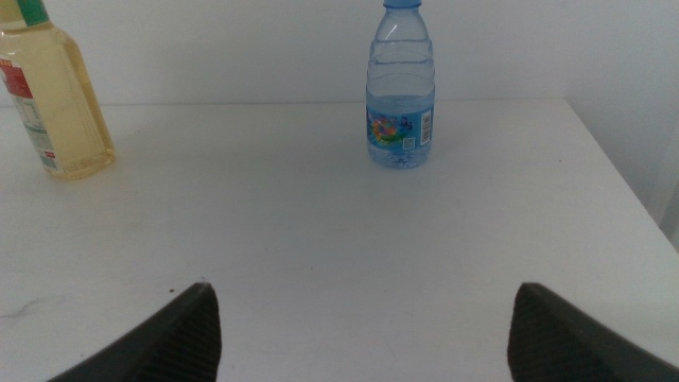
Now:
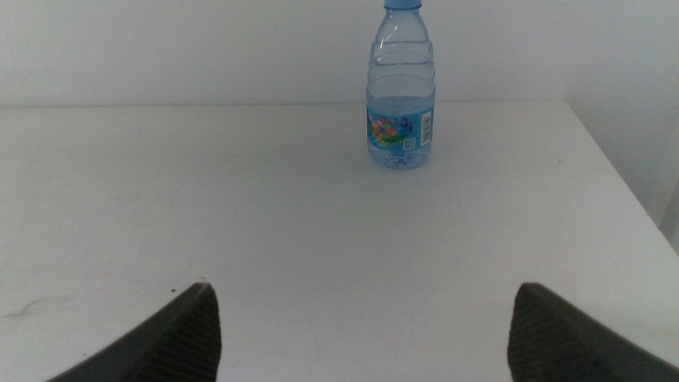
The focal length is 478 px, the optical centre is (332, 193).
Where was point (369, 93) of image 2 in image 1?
[369, 92]
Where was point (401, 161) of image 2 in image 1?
[401, 161]
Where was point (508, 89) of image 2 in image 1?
[508, 88]
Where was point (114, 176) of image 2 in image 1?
[112, 176]
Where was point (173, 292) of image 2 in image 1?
[172, 292]
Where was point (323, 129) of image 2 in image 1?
[322, 129]
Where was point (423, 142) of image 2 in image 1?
[423, 141]
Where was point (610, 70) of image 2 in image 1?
[611, 69]
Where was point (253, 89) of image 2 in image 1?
[252, 88]
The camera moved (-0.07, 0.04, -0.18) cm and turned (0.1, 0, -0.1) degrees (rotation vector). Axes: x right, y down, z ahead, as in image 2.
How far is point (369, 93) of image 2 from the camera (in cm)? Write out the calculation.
Match in image 1: (369, 92)
Lens distortion: small
With the camera's turn undone = (369, 92) rotated by (-0.1, 0, 0.1) degrees = (369, 93)
Disparity in x = 369 - 369 = 0 px, too small to triangulate
Depth ≈ 45.6 cm
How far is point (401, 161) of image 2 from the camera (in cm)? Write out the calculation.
Match in image 1: (401, 161)
Lens distortion: small
With the camera's turn undone = (401, 161) rotated by (-0.1, 0, 0.1) degrees = (401, 162)
Disparity in y = 162 - 161 = 1 px, too small to triangulate
Depth ≈ 46.6 cm
